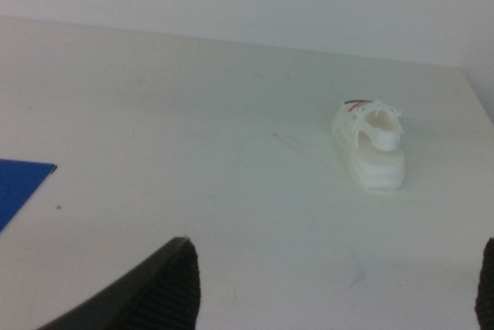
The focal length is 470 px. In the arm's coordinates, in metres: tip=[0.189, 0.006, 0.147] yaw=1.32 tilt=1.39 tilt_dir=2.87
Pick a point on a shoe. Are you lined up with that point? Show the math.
Shoe: at (366, 129)
Going straight down, the gripper lands: below the image
Gap right in the image ≈ 0.043 m
Gap up in the image ≈ 0.260 m
Image right, in the arm's axes = (cos(yaw), sin(yaw)) = (cos(1.32), sin(1.32)) = (0.248, 0.969)
Image up, in the arm's axes = (-sin(yaw), cos(yaw)) = (-0.969, 0.248)
Move = gap right * image right + gap up * image up = 0.043 * (0.248, 0.969) + 0.260 * (-0.969, 0.248) = (-0.241, 0.106) m
Goal = tip + move = (0.189, 0.006) + (-0.241, 0.106) = (-0.052, 0.112) m
Distance to move = sqrt((-0.241)^2 + 0.106^2) = 0.263 m
Lined up (within 0.02 m)? 0.263 >= 0.02, so no
